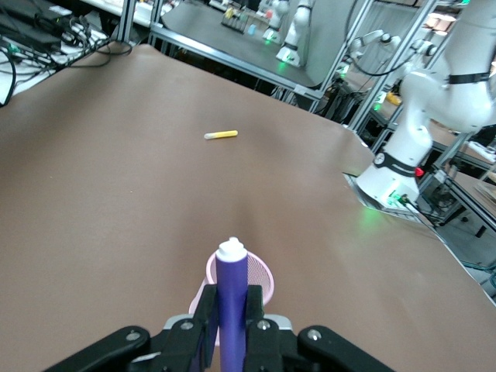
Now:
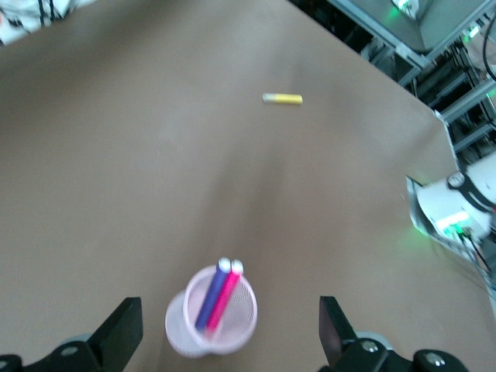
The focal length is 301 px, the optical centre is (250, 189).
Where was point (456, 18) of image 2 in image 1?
[329, 61]
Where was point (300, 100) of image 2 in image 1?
[236, 133]
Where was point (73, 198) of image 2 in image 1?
[63, 242]
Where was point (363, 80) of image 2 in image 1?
[279, 112]
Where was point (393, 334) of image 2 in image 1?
[385, 287]
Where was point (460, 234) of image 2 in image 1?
[400, 200]
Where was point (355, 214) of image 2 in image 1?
[315, 206]
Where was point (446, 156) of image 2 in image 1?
[365, 152]
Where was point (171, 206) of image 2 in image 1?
[158, 230]
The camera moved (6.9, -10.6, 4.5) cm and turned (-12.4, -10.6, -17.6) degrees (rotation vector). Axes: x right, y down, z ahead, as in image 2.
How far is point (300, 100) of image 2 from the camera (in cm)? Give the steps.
Same point in image 1: (236, 133)
Lens distortion: small
Corrected for the turn = (236, 133) rotated by (12.4, 10.6, 17.6) degrees = (322, 68)
Disparity in y = 68 - 100 = -32 px
Pixels from centre = 68 - 189 = -121 px
Depth = (focal length * move down - pixels from centre * move ahead) / disparity = (301 * (-10.6) - (-121) * 4.5) / (-32) = (-3190.6 - (-544.5)) / (-32) = -2646.1 / (-32) = 82.7 cm
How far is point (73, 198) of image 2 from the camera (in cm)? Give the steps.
Same point in image 1: (63, 242)
Lens distortion: small
Corrected for the turn = (63, 242) rotated by (12.4, 10.6, 17.6) degrees = (135, 130)
Disparity in y = 130 - 198 = -68 px
Pixels from centre = 130 - 189 = -59 px
Depth = (focal length * move down - pixels from centre * move ahead) / disparity = (301 * (-10.6) - (-59) * 4.5) / (-68) = (-3190.6 - (-265.5)) / (-68) = -2925.1 / (-68) = 43.0 cm
